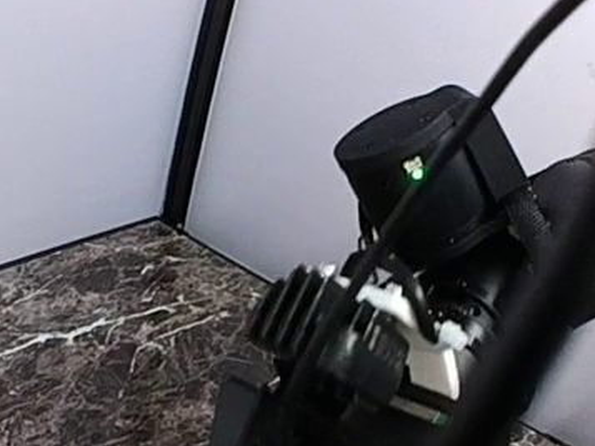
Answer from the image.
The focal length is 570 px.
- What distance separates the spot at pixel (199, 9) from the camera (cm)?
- About 76.9 centimetres
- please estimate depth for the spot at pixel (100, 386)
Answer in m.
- About 0.497 metres
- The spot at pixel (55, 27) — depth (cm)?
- About 58.5 centimetres
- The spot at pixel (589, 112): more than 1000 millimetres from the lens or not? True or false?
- False
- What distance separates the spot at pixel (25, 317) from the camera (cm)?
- About 55.3 centimetres
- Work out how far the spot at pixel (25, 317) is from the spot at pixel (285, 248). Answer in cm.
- About 39.3 centimetres
